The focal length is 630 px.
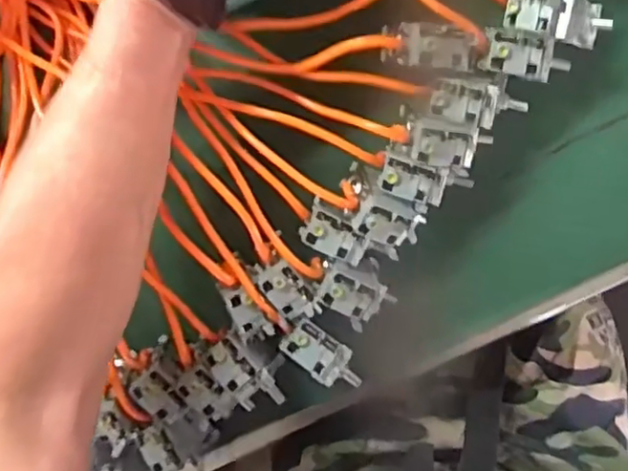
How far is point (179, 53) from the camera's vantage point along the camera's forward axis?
1.054 feet

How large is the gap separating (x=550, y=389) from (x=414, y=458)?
11.7 centimetres

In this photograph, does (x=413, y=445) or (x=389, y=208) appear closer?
(x=389, y=208)

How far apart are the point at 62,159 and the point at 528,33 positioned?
246mm

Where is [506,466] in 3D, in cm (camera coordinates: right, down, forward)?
(14.8, 17.1, 49.3)

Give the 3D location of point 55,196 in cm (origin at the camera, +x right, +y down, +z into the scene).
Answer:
(-11.4, -2.0, 29.7)

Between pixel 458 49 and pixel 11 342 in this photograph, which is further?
pixel 458 49

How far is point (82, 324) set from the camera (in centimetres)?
32.1

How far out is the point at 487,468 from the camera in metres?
0.456

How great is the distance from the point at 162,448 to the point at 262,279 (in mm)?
130

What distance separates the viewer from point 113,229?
320mm

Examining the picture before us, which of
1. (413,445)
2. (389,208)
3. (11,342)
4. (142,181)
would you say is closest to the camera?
(11,342)

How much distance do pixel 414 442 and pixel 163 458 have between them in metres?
0.169

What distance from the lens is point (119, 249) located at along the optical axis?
1.070 feet

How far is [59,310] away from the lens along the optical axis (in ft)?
1.015

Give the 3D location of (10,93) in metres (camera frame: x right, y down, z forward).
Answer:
(-0.200, -0.098, 0.435)

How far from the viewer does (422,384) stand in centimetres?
48.4

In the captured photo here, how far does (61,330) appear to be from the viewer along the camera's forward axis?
312 mm

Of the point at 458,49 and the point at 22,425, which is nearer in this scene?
the point at 22,425

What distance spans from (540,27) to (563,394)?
0.293m

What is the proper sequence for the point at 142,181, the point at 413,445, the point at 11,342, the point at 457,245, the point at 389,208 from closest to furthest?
the point at 11,342 < the point at 142,181 < the point at 389,208 < the point at 457,245 < the point at 413,445

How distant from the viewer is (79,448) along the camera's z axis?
1.067 feet

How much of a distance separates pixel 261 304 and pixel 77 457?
118mm
